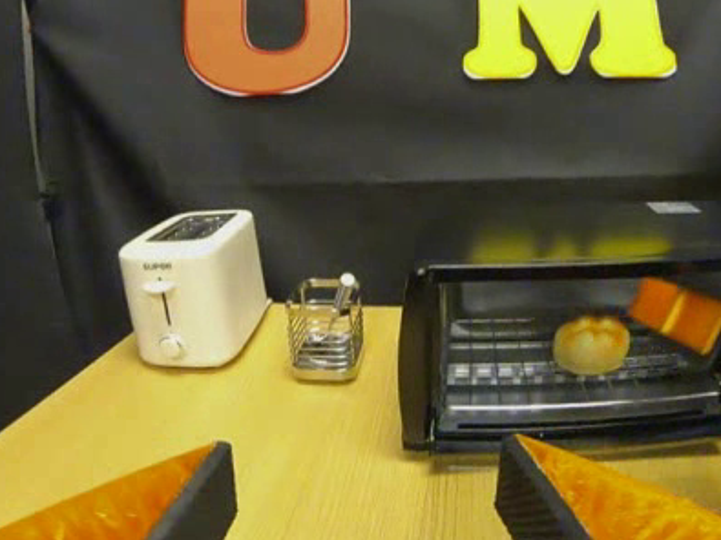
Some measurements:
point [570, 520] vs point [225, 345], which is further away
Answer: Point [225, 345] is deeper.
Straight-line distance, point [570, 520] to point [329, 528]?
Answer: Best guess: 32.5 centimeters.
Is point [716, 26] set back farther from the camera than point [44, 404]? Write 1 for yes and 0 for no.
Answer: 1
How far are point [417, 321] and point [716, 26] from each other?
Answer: Around 75.0 centimeters, point to point.
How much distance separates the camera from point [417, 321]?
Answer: Roughly 42.4 centimeters.
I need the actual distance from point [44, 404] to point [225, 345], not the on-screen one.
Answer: About 21.6 centimeters apart.
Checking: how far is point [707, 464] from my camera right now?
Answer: Estimated at 39.2 centimeters.
